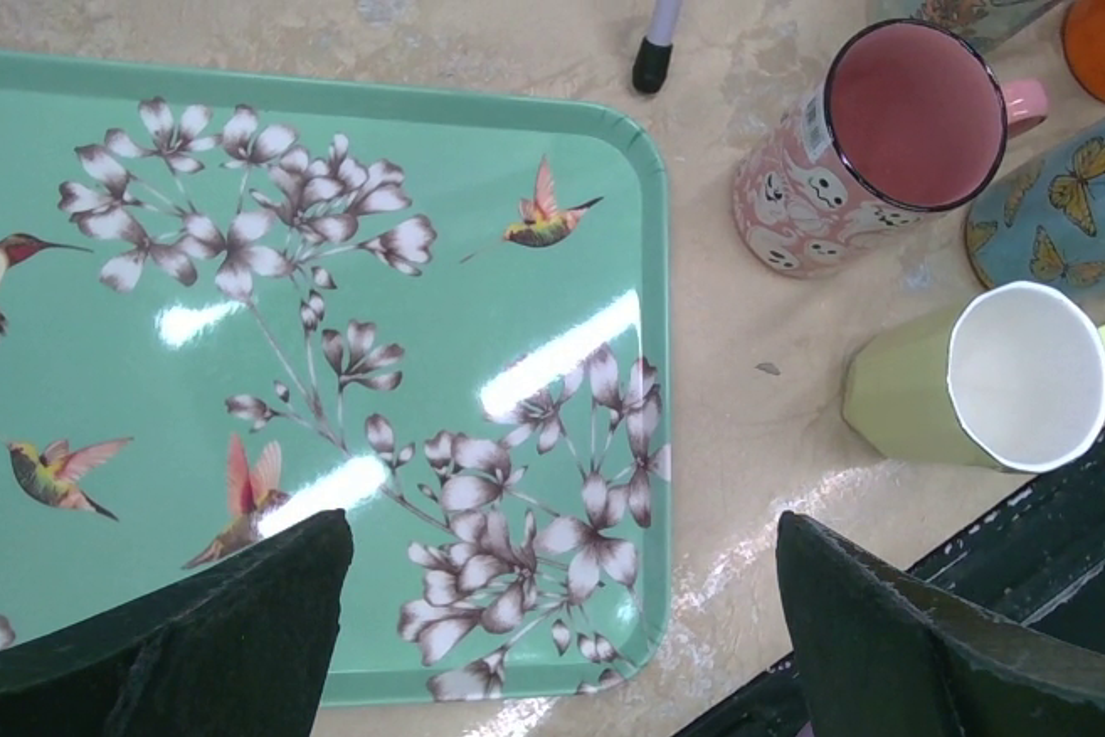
**Question:** With the camera turning leftward, would whatever is at the centre of the current view leave the shot later or earlier than the pink mug?
**Answer:** Later.

**Question:** On which side should I place a label so it sits over the pink mug, left or right?
**Answer:** Right.

